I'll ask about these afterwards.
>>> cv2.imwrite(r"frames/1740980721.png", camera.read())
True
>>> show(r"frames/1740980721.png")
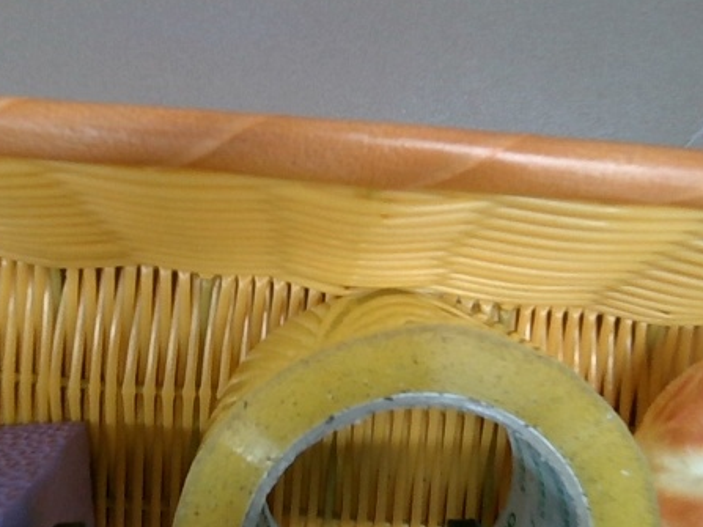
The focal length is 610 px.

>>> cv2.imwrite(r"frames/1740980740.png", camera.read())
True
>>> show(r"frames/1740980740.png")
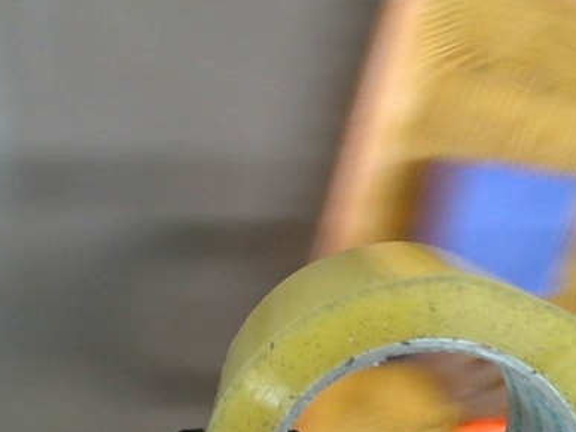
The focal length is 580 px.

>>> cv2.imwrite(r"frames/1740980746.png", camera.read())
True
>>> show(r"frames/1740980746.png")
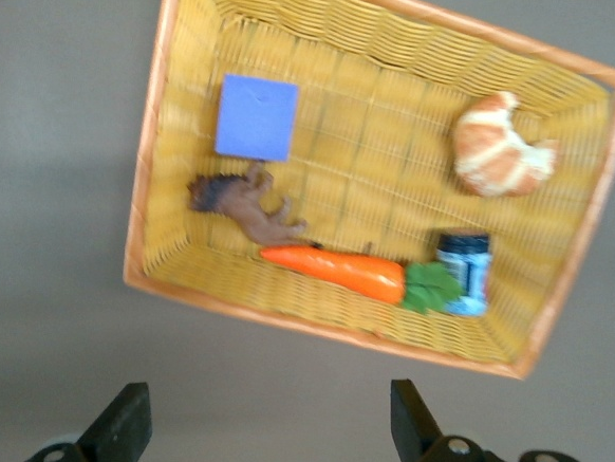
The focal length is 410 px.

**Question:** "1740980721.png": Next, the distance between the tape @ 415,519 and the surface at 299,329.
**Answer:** 0.074 m.

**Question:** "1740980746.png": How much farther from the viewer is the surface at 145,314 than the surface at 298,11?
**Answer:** 0.080 m.

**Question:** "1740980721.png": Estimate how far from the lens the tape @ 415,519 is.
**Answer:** 0.187 m.

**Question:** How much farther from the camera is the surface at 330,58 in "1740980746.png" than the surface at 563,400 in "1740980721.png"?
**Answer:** 0.238 m.

